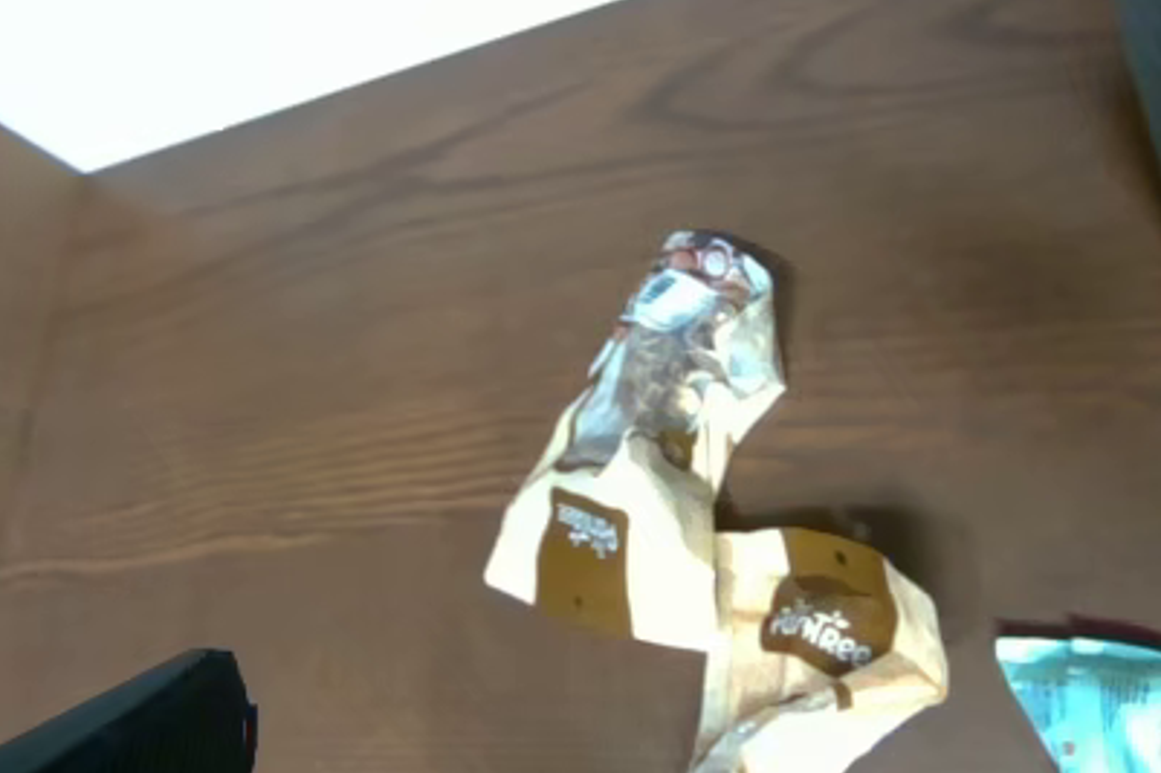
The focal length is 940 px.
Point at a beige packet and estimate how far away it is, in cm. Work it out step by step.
Pixel: (600, 560)
Edge pixels: (592, 627), (722, 239)
Size in pixels = √((722 - 592)² + (627 - 239)²) = 409 px
Actual size ≈ 21.9 cm
Depth = focal length × actual size / size in pixels = 940 × 21.9 / 409 = 50.3 cm
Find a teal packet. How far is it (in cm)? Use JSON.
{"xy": [1107, 693], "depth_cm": 37.2}
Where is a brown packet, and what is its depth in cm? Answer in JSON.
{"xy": [823, 661], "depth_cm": 40.9}
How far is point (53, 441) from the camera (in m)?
0.69
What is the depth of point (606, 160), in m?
0.60
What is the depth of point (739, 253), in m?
0.51
